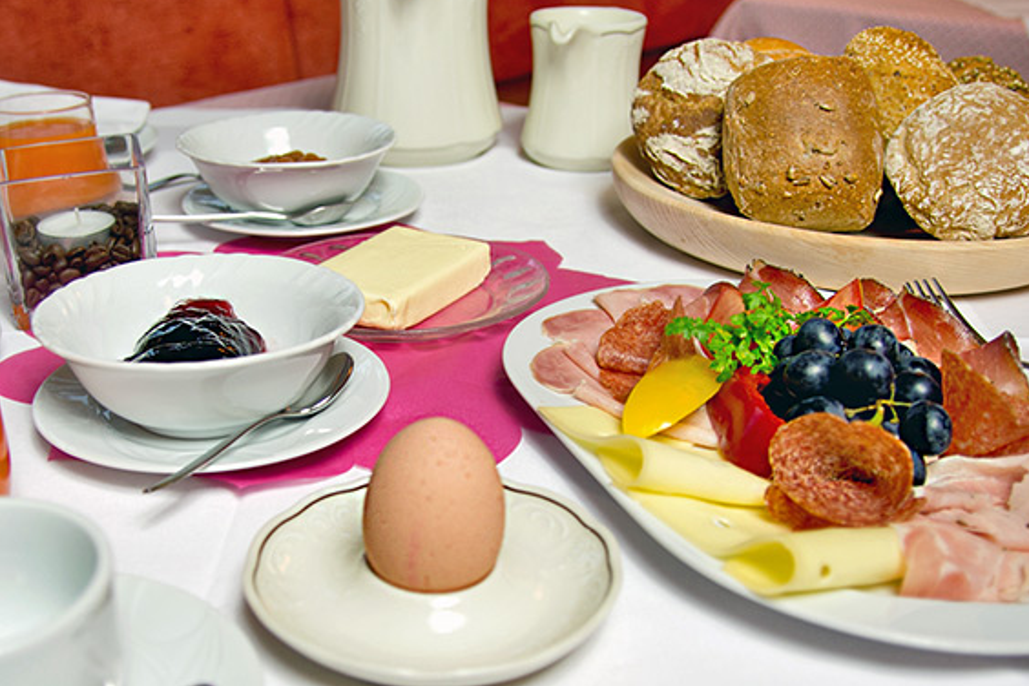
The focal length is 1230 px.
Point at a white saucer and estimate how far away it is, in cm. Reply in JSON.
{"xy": [431, 626], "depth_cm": 38.1}
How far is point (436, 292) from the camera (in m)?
0.595
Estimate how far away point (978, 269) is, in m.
0.616
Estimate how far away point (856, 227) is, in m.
0.639
